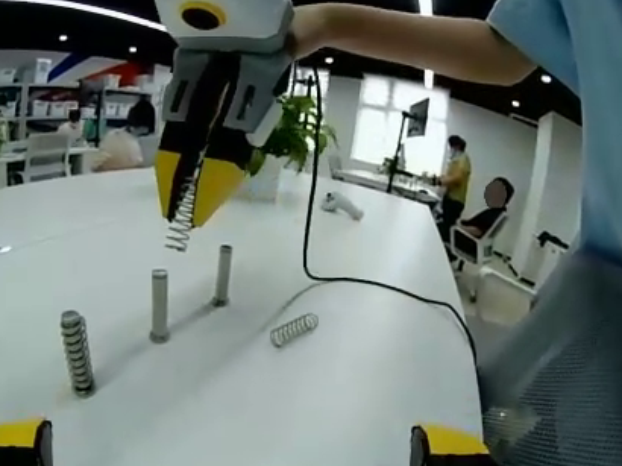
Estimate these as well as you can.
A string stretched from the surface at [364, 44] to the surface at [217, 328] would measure 11.2 in.
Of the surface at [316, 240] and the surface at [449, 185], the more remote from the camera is the surface at [449, 185].
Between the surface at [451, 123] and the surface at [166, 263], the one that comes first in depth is the surface at [166, 263].
